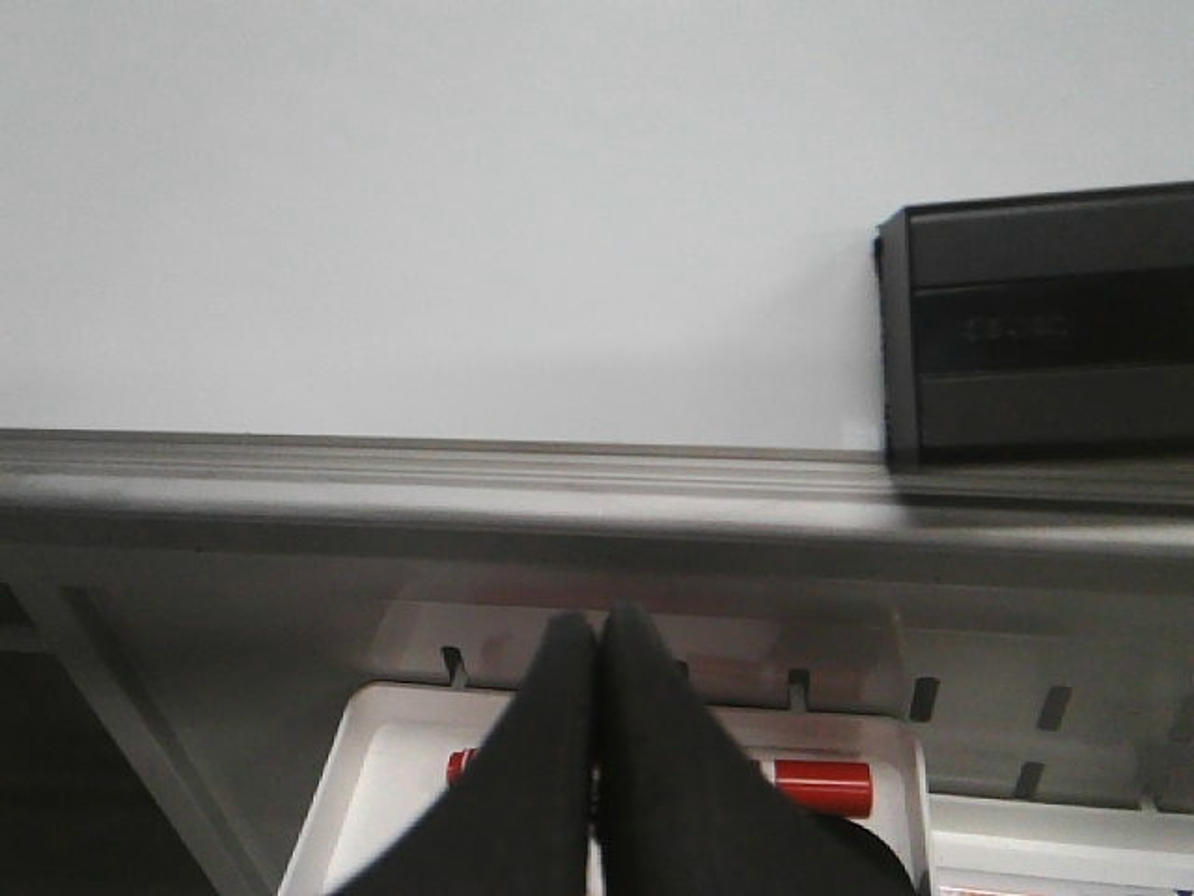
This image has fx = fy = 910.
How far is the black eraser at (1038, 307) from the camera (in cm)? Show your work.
Real size ≈ 4.8 cm
Opposite edges: (1033, 196), (1046, 459)
Apparent size = sqrt((1046 - 1033)^2 + (459 - 196)^2) = 263 px
Distance = focal length * real size / apparent size = 910 * 4.8 / 263 = 16.6 cm
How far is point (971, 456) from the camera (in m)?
0.167
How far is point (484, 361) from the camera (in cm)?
22.1
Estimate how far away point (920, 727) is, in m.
0.312
